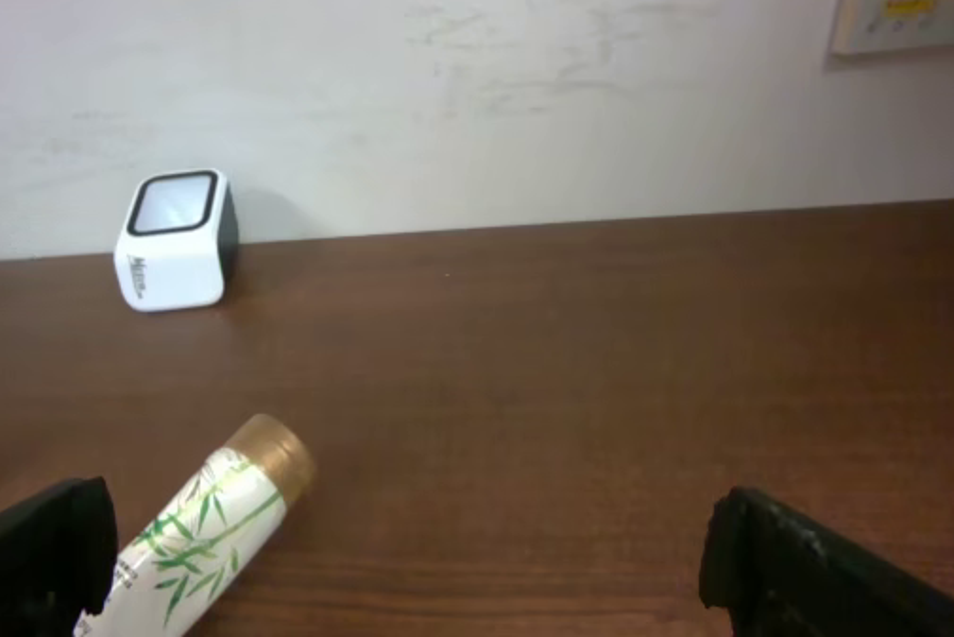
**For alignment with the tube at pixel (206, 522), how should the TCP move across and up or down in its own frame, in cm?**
Left 8.6 centimeters / down 13.4 centimeters.

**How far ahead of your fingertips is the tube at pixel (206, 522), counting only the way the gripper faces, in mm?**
133 millimeters.

